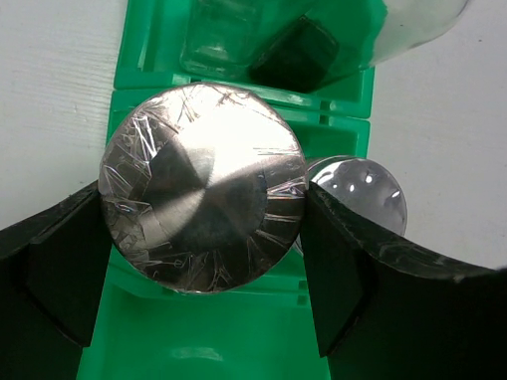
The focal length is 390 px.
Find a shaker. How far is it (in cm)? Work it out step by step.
Location: (203, 170)
Edge pixels: (103, 214), (305, 162)
Apparent size = sqrt((305 - 103)^2 + (214 - 162)^2) = 209 px
Physical size: about 6.7 cm
Distance = focal length * physical size / apparent size = 390 * 6.7 / 209 = 12.5 cm
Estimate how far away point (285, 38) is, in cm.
24.7
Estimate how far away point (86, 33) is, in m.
0.313
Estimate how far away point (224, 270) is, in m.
0.125
